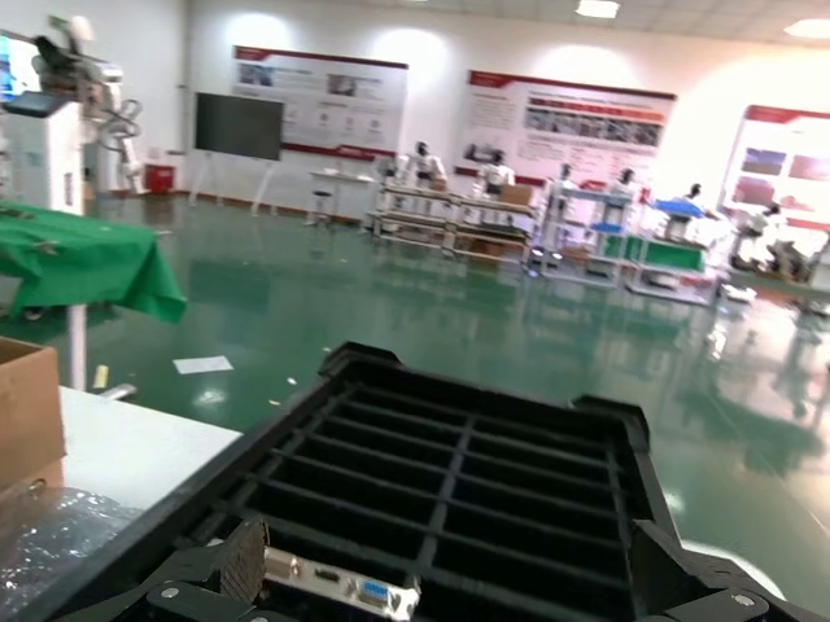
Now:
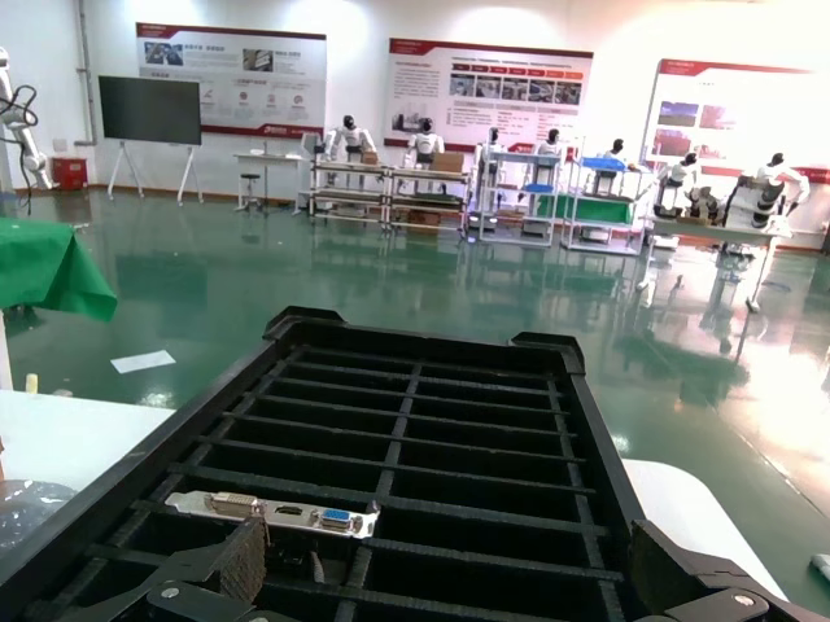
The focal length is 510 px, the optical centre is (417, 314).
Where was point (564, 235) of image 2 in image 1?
[630, 277]
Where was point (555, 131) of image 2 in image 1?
[629, 171]
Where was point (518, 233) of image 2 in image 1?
[581, 272]
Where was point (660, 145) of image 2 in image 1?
[742, 193]
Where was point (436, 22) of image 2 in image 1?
[517, 57]
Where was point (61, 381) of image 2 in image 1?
[127, 375]
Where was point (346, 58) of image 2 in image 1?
[425, 88]
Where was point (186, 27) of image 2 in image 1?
[279, 52]
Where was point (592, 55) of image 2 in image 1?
[674, 97]
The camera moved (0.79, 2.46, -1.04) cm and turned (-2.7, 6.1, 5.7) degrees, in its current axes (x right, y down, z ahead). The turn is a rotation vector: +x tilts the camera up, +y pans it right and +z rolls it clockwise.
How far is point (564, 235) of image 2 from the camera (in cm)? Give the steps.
In image 1: (630, 277)
Lens distortion: small
Corrected for the turn = (630, 277) rotated by (2.7, -6.1, -5.7) degrees = (564, 237)
Shift in y = 237 - 235 = 2 px, too small to triangulate
Depth ~ 635.6 cm
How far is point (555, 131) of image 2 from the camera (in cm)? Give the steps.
In image 1: (629, 171)
Lens distortion: small
Corrected for the turn = (629, 171) rotated by (2.7, -6.1, -5.7) degrees = (555, 133)
Shift in y = 133 - 131 = 2 px, too small to triangulate
Depth ~ 610.2 cm
